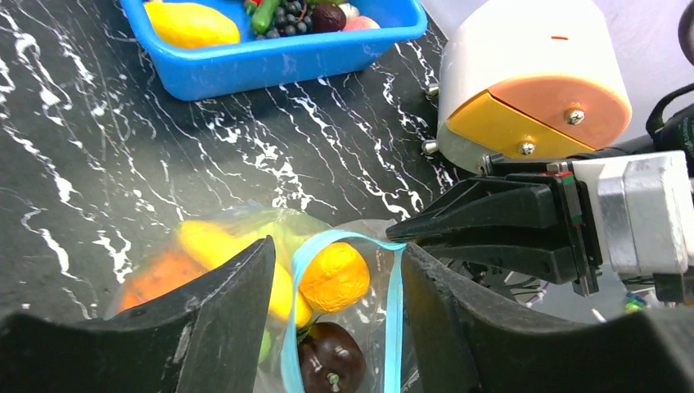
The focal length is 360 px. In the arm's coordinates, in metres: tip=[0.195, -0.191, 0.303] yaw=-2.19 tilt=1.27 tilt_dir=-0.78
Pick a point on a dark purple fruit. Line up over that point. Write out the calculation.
Dark purple fruit: at (331, 356)
Where the gripper would land: (223, 299)
Error right in the picture ~ 0.063 m
Error up in the picture ~ -0.052 m
Picture right, in the arm's axes = (cos(yaw), sin(yaw)) = (cos(-2.19), sin(-2.19)) = (-0.580, -0.814)
Picture up, in the arm's axes = (-sin(yaw), cos(yaw)) = (0.814, -0.580)
Move = error right * picture right + error up * picture up = 0.063 * (-0.580, -0.814) + (-0.052) * (0.814, -0.580) = (-0.079, -0.021) m
Goal = tip + move = (0.195, -0.191) + (-0.079, -0.021) = (0.116, -0.212) m
Length of the move = sqrt((-0.079)**2 + (-0.021)**2) = 0.082 m
Lined up before moving (within 0.02 m)? 0.082 >= 0.02, so no
